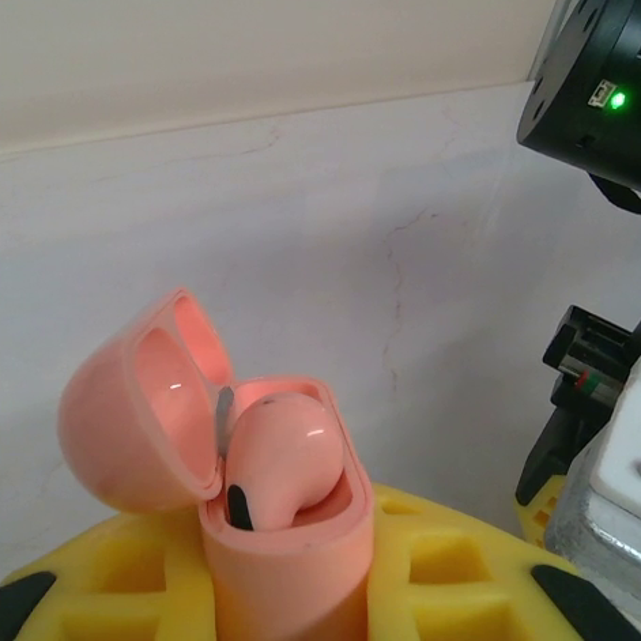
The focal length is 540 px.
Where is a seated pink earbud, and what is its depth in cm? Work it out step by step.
Location: (286, 453)
Edge pixels: (226, 461), (342, 461)
Span in the image = 342 - 226 = 116 px
Real span ≈ 1.4 cm
Distance = focal length × real span / span in the image = 540 × 1.4 / 116 = 6.5 cm
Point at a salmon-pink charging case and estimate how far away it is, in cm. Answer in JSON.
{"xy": [138, 436], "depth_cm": 5.3}
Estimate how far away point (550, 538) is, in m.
0.145
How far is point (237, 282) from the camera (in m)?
0.362
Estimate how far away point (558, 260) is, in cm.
41.8
